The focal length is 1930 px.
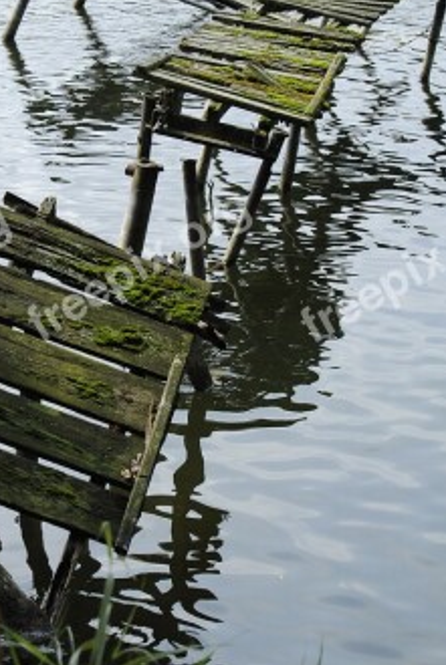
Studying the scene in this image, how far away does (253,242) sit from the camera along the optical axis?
16963 millimetres

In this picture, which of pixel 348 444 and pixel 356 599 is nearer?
pixel 356 599

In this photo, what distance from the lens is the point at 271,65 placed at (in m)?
16.9

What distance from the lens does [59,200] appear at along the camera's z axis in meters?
17.3

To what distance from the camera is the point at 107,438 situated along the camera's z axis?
9654 millimetres

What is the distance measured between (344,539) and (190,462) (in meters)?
1.47

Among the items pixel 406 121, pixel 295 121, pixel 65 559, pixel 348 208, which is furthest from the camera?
pixel 406 121

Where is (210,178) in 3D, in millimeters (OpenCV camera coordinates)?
(-120, -1524, 19051)

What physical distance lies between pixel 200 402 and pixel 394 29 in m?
15.0

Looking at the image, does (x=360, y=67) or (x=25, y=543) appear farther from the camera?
(x=360, y=67)

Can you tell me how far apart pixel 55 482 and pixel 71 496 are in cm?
11

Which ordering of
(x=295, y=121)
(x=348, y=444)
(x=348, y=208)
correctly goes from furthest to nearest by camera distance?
(x=348, y=208) > (x=295, y=121) > (x=348, y=444)

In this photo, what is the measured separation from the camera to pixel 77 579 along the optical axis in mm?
10055

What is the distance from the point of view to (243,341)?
14.3 meters

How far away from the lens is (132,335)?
10.2m

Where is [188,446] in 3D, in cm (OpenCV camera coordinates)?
(-22, 72, 1214)

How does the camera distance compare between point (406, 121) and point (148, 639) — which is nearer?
point (148, 639)

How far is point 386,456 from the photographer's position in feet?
39.3

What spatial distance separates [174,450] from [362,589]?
2.27 meters

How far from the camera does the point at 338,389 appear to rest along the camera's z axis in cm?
1318

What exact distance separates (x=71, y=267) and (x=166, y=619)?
214 centimetres

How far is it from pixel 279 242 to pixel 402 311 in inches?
93.0

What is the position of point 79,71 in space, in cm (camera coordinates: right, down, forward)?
(-175, -320, 2357)
